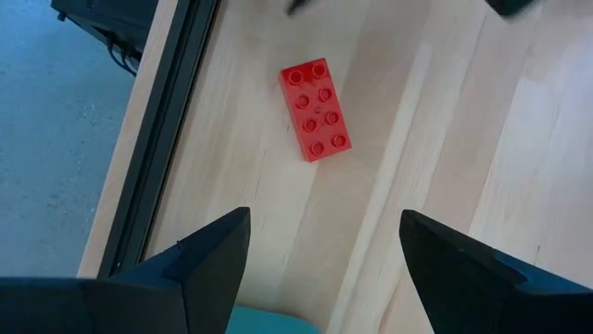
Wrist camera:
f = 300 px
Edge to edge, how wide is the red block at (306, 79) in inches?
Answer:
1.3 inches
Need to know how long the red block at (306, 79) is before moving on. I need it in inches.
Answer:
2.5 inches
